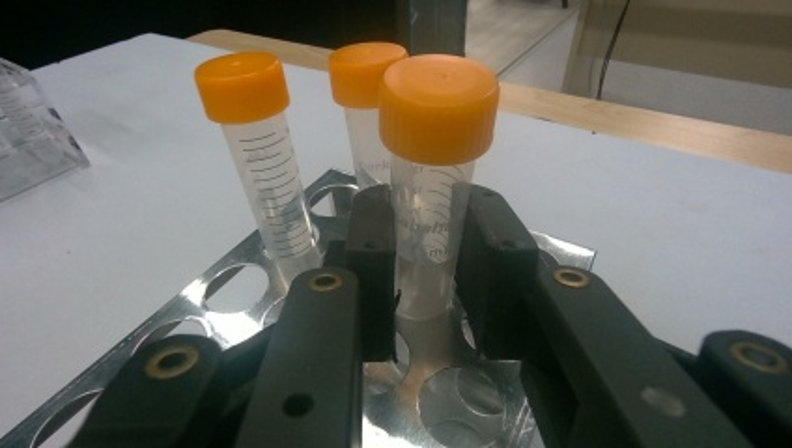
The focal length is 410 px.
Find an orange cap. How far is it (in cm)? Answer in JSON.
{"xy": [240, 79], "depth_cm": 9.3}
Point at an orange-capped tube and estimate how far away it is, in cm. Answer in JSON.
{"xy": [441, 90], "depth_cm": 5.9}
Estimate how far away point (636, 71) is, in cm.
183.3
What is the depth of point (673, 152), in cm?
28.9
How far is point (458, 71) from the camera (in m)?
0.064
